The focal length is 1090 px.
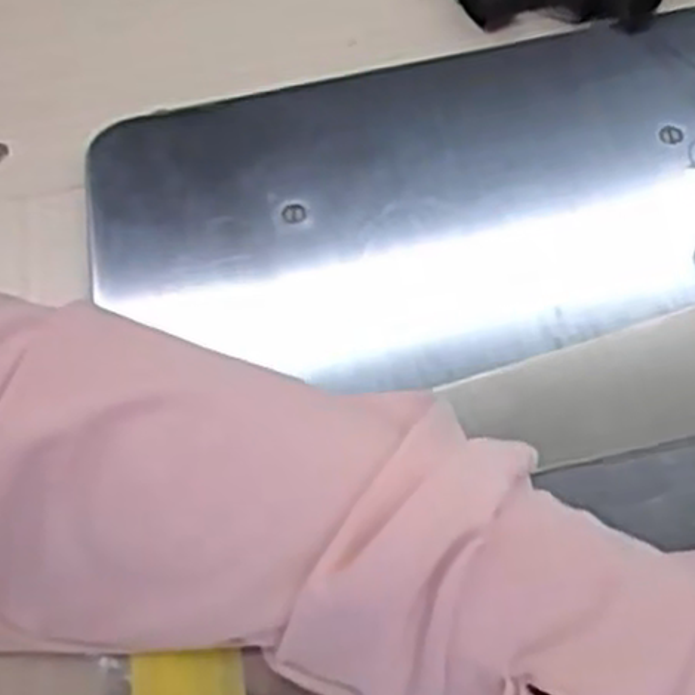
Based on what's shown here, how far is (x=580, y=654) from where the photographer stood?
25.8 centimetres

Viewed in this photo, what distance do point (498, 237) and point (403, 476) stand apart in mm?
141

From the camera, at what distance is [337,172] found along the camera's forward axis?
41.8 centimetres

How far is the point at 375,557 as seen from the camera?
0.907 feet

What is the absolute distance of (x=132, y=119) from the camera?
1.469ft

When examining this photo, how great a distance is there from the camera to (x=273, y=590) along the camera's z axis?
0.288 meters

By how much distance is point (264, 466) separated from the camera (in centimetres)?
28.7

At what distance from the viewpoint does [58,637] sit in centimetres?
32.3

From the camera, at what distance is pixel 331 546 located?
28.0 centimetres

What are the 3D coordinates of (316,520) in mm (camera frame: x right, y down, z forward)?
(-7, 44, 284)

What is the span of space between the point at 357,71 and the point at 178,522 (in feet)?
0.757

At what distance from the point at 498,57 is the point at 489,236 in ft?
0.308

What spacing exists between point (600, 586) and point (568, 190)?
7.18 inches

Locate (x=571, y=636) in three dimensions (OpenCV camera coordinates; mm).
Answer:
(54, 68, 261)

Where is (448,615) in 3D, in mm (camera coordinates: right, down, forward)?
(25, 66, 272)

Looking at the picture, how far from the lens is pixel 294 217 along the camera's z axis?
412 millimetres

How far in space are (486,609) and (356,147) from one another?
0.700 ft
